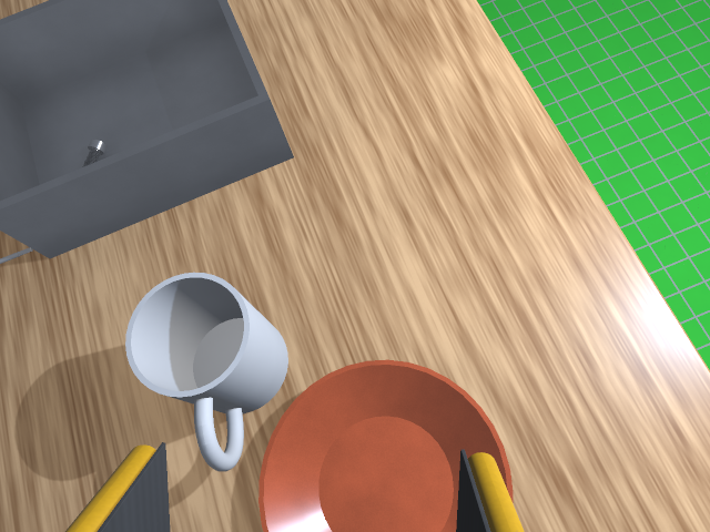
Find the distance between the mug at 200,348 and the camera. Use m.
0.389 metres
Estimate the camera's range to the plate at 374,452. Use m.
0.352 metres
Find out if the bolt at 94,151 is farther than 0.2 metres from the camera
yes
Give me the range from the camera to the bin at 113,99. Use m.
0.474 metres
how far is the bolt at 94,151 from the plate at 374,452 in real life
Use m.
0.314 metres
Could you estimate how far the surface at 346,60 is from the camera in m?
0.464 metres
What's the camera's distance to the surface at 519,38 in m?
1.191 metres
